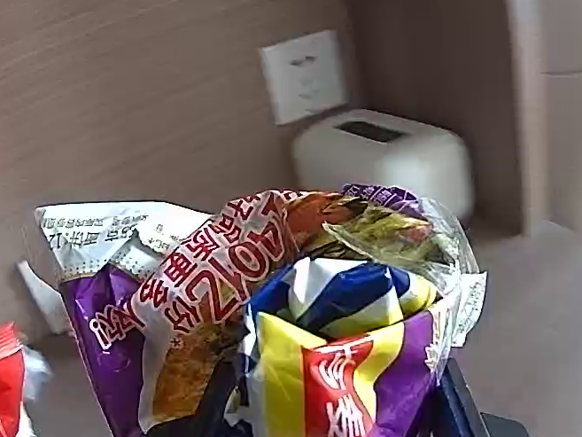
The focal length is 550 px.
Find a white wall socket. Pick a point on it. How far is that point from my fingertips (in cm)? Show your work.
Where the fingertips would meet: pixel (340, 395), depth ~ 12.9 cm
White wall socket: pixel (301, 69), depth ~ 54.7 cm
Ahead = object depth - fingertip depth = 54.7 - 12.9 = 41.8 cm
Right of the fingertips ~ -3.7 cm
Down from the fingertips ~ -22.0 cm
Straight-line distance = sqrt(ahead**2 + right**2 + down**2) = sqrt(41.8**2 + (-3.7)**2 + (-22.0)**2) = 47.4 cm
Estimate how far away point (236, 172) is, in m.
0.554
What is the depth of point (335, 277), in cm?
9.3
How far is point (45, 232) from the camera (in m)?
0.119
